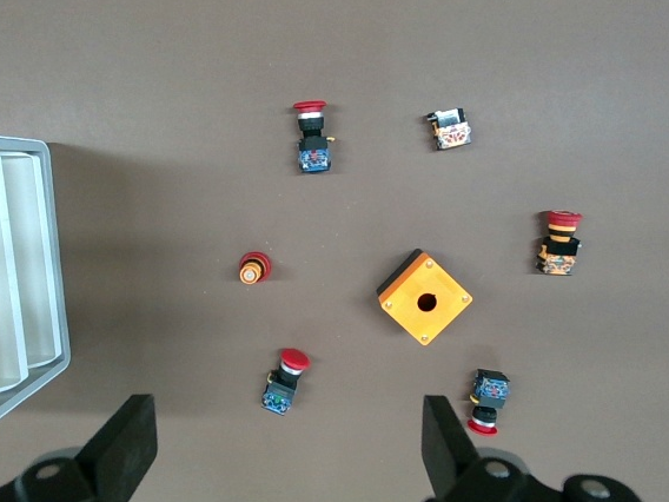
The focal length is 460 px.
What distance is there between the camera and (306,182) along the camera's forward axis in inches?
21.52

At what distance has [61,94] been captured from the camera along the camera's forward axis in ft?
1.72

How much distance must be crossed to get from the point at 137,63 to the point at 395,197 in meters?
0.34

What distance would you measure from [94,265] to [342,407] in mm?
365

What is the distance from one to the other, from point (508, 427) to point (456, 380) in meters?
0.10

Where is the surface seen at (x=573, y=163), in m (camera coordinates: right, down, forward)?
(0.284, -0.105, 0.546)

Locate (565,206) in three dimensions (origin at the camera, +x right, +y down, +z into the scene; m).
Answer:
(0.281, -0.054, 0.556)

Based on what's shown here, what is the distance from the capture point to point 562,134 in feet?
1.77

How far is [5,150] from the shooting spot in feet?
1.52

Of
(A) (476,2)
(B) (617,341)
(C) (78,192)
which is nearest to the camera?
(A) (476,2)

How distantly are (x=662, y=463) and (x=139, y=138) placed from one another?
0.80m

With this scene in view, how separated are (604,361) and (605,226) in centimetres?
17.7

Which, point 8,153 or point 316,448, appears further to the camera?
point 316,448

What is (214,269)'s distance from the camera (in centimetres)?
56.5

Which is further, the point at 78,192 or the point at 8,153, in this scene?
the point at 78,192

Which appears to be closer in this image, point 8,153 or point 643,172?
point 8,153

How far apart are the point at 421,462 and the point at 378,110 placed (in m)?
0.47

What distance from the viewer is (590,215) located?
558 mm

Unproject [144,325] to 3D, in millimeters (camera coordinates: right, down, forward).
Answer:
(-244, 96, 578)

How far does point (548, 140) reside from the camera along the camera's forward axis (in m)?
0.54

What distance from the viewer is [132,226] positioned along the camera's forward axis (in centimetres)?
55.4

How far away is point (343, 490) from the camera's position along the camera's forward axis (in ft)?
2.05

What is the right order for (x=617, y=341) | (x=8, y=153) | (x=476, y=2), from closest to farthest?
(x=8, y=153), (x=476, y=2), (x=617, y=341)
